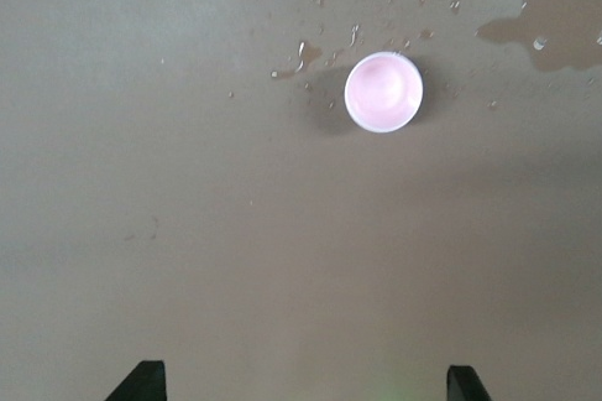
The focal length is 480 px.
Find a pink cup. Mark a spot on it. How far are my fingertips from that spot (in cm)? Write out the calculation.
Where the fingertips would meet: at (307, 392), depth ≈ 16.4 cm
Pink cup: at (385, 88), depth ≈ 51.4 cm
Forward = object depth - fingertip depth = 51.4 - 16.4 = 35.0 cm
Right of the fingertips ≈ 6.1 cm
Down from the fingertips ≈ -19.3 cm
Straight-line distance = √(forward² + right² + down²) = √(35.0² + 6.1² + (-19.3)²) = 40.4 cm
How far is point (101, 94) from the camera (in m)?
0.565
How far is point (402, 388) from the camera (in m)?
0.692
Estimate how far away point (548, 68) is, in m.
0.544
